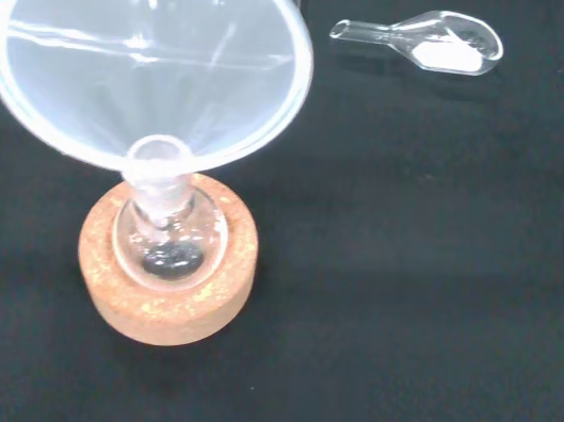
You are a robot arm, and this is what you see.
1. Is the spot at pixel (x=535, y=351) less than 70 cm out from the lens?
yes
2. what is distance between the spot at pixel (x=223, y=376) and the spot at pixel (x=71, y=265)
Answer in cm. Reply in plain English.
The estimated distance from the spot at pixel (x=71, y=265) to the spot at pixel (x=223, y=376) is 9.1 cm.
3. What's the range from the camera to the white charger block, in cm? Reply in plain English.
The camera can't see the white charger block from here.
